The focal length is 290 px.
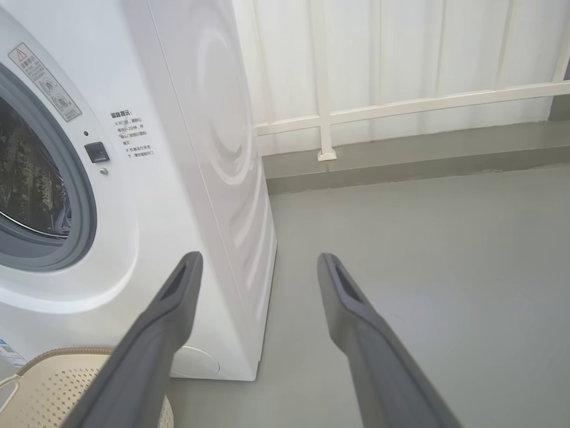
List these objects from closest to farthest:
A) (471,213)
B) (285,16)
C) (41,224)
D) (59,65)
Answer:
1. (59,65)
2. (41,224)
3. (471,213)
4. (285,16)

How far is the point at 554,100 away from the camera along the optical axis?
1.176 meters

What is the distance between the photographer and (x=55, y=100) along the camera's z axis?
0.279 meters

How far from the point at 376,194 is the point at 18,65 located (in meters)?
0.977

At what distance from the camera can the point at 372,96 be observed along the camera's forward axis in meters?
1.150

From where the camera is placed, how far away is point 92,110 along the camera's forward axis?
265mm

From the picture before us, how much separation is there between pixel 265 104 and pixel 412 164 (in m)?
0.592

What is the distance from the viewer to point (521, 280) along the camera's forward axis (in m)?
0.649

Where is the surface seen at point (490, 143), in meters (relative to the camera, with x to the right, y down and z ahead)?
(0.709, -0.242, 1.105)

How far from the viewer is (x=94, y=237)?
1.216 feet

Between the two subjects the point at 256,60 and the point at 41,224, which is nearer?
the point at 41,224

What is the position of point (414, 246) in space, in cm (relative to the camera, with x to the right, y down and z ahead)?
(33.1, 8.7, 78.7)

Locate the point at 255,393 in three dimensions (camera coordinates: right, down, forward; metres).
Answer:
(-0.053, 0.324, 0.499)

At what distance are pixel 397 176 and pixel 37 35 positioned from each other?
3.454ft

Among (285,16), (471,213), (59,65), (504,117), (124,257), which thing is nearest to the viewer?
(59,65)

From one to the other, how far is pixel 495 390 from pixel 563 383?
0.343ft

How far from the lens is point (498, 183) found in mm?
995

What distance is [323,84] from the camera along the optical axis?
3.595 feet

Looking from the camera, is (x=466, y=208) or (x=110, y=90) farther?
(x=466, y=208)

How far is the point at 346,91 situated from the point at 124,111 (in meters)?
1.022

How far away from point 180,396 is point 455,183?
1.019 meters

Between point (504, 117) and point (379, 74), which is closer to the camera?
point (379, 74)

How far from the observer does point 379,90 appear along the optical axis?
113.1 cm
